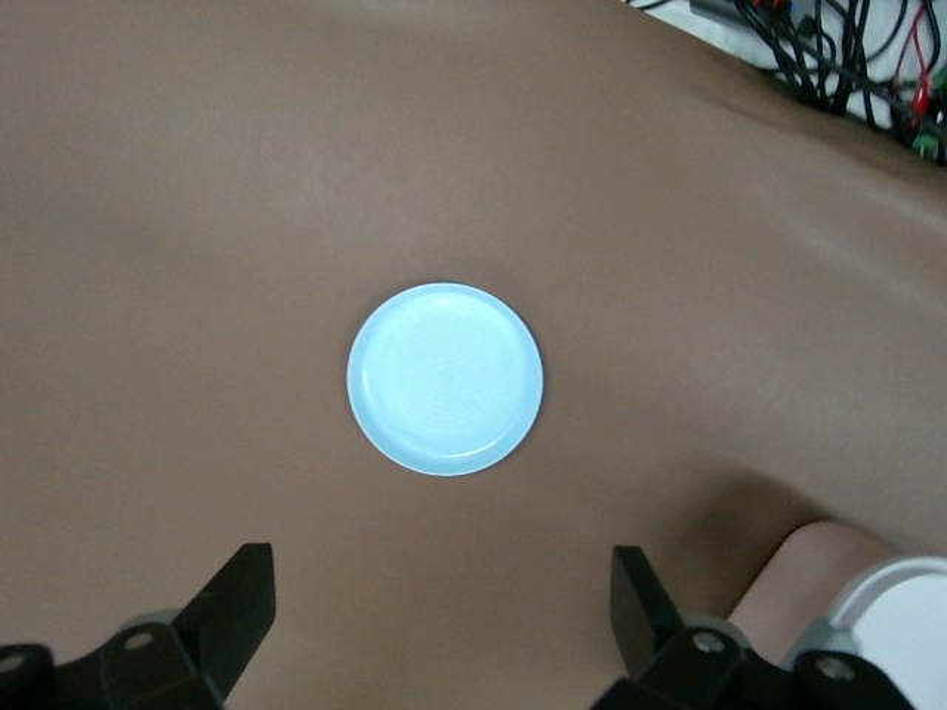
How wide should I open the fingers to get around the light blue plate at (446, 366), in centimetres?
18.7 centimetres
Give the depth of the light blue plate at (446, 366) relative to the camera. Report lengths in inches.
21.9 inches
